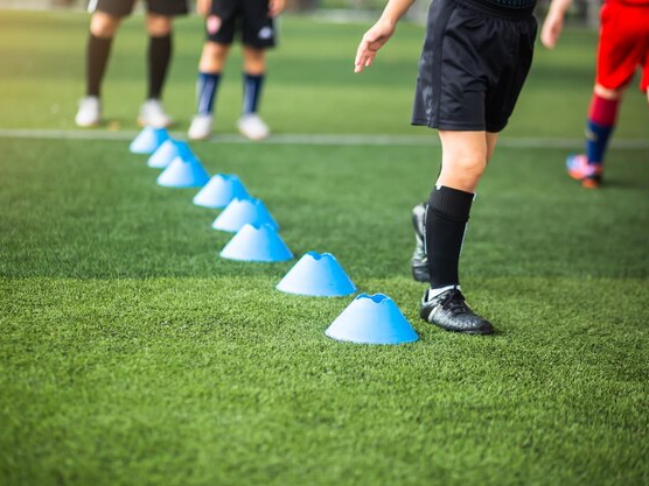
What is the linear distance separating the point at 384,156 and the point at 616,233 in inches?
101

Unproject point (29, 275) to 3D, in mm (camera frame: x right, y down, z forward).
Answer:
(-1145, 127, 3967)

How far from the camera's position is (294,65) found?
1499 cm

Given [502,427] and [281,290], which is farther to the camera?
[281,290]

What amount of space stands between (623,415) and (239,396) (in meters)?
1.10

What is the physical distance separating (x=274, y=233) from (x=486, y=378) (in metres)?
1.70

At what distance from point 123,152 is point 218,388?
4565mm

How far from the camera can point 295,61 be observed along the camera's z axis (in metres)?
15.7

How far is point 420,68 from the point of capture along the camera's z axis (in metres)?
3.77

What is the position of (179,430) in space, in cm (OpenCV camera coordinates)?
(-37, 47, 258)

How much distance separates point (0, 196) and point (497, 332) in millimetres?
3023

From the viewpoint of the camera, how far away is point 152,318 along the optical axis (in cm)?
353

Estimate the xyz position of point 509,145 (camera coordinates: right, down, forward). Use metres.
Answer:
(1.58, -0.84, 8.70)

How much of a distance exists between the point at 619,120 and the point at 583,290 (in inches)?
268

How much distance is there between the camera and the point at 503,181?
707 cm

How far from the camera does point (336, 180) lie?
6.77 m

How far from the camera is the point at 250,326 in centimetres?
351

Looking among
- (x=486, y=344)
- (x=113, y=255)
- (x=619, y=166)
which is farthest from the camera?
(x=619, y=166)

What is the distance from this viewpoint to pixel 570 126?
33.0ft

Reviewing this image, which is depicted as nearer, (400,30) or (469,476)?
(469,476)

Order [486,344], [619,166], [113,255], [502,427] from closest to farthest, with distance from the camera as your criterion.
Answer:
[502,427] < [486,344] < [113,255] < [619,166]

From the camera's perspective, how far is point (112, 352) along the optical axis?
3.14 m

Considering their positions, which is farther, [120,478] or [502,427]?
[502,427]
